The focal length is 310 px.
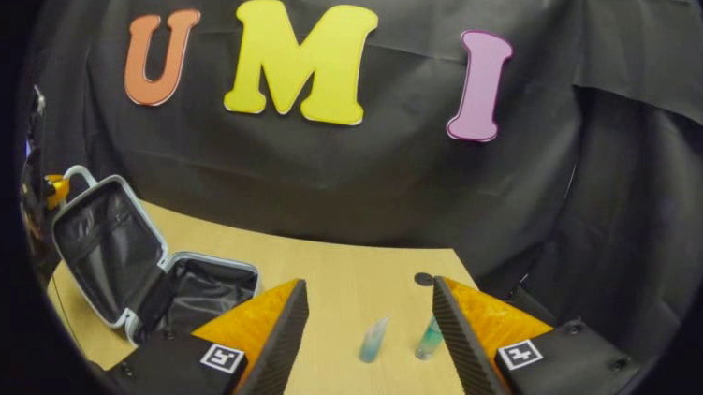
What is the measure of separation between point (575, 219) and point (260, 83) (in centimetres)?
110.6

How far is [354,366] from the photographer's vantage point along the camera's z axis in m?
0.50

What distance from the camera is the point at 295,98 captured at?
74.6cm

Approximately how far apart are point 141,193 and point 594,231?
1535 millimetres

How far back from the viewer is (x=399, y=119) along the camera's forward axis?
768mm

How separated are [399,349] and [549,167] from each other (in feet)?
2.56

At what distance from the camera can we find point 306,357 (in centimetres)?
51.2

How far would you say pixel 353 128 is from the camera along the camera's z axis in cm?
78.3

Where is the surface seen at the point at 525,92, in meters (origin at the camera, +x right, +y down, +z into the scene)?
(0.514, -0.346, 0.754)

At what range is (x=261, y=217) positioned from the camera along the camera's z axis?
892 mm

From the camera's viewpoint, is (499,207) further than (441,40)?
Yes

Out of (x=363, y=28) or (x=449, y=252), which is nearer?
(x=363, y=28)

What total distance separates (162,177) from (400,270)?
0.80 meters

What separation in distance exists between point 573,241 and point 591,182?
24.1 centimetres

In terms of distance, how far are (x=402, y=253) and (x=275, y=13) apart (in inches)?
33.80

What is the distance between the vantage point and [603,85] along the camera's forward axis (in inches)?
26.44

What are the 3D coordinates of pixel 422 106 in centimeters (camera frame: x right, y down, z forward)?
(18.5, -26.8, 75.1)

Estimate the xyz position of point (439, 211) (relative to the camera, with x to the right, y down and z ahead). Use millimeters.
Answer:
(264, 47, 898)

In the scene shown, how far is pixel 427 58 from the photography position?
705mm

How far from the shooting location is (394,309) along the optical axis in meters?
0.68
